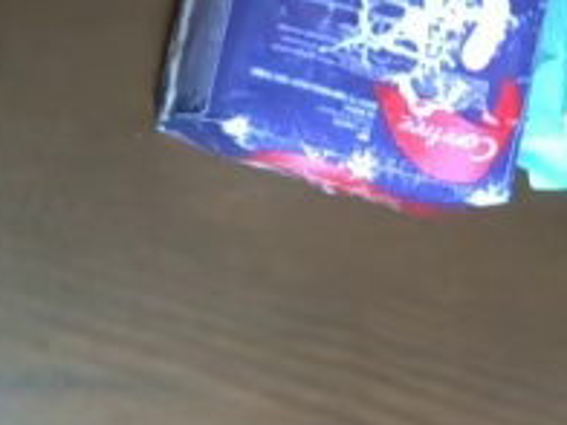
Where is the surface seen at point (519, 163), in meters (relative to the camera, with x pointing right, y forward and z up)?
(0.093, 0.417, 0.019)

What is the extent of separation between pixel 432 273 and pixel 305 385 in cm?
7.5

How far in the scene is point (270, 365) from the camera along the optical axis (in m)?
0.402

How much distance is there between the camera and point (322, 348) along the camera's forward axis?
41.0cm

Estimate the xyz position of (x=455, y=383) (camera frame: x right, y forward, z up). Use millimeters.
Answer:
(73, 435, -76)

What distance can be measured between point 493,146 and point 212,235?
11.1 cm

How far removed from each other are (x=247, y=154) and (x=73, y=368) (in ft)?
0.362

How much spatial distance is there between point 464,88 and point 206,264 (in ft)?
0.389

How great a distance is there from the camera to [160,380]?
0.383 m

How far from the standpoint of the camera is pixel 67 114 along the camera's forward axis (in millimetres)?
367

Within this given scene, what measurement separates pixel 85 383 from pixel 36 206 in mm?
74

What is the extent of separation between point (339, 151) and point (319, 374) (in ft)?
0.357

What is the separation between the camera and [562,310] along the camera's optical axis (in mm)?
455

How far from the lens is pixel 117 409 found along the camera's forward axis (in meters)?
0.376

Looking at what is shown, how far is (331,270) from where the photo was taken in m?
0.411

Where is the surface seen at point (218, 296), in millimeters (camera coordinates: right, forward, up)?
(-28, 392, -35)

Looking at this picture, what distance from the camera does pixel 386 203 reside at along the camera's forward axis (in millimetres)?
421

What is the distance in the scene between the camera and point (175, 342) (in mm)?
385
